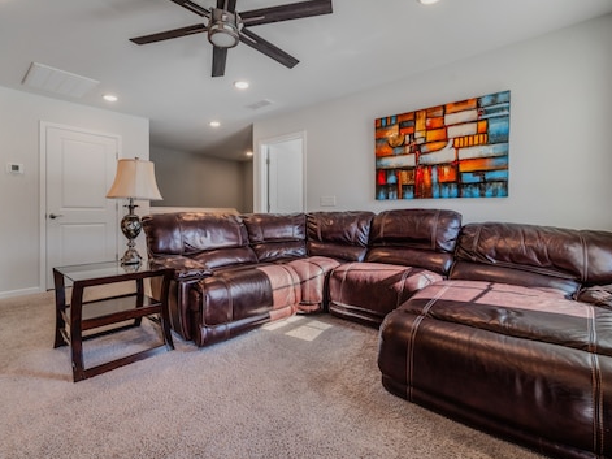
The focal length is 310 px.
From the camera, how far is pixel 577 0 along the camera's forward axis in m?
2.33

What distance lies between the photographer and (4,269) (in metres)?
3.23

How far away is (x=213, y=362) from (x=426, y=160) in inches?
110

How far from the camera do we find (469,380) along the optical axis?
138 cm

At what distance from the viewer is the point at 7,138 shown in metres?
3.22

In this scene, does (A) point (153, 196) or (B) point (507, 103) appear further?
(B) point (507, 103)

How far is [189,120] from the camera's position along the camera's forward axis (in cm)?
473

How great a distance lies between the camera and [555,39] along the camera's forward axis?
8.87 feet

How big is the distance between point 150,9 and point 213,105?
81.7 inches

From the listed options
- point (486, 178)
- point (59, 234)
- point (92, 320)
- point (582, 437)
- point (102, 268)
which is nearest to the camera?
point (582, 437)

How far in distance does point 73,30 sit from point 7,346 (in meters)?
2.45

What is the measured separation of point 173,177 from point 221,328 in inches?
218

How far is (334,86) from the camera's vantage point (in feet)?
12.1

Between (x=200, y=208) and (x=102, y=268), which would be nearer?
(x=102, y=268)

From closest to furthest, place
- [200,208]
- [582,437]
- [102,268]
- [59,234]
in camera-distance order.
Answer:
[582,437]
[102,268]
[59,234]
[200,208]

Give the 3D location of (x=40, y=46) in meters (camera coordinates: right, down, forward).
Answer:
(-2.33, -1.60, 2.44)

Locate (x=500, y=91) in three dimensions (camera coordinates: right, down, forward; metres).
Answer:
(1.73, -1.25, 2.94)

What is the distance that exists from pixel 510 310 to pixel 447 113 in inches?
88.2

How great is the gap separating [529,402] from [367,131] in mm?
3144

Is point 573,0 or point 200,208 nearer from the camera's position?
point 573,0

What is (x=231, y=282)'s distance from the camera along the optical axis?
2232 millimetres

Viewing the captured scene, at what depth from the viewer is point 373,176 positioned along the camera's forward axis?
12.4ft

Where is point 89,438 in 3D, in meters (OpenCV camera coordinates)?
(-0.91, 0.87, 1.23)
